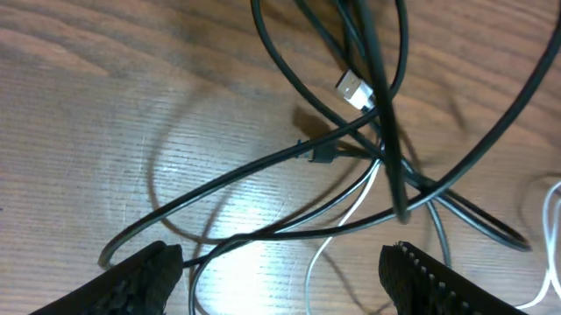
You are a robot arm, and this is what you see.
What's the range from the camera to the silver plug?
a: 0.116 metres
b: 0.189 metres
b: 0.189 metres
Looking at the picture, what's the actual width of the silver plug?
a: 0.016 metres
b: 0.030 metres
a: 0.016 metres
Actual length of the silver plug, please.
a: 0.006 metres
b: 0.013 metres
c: 0.029 metres
c: 0.029 metres
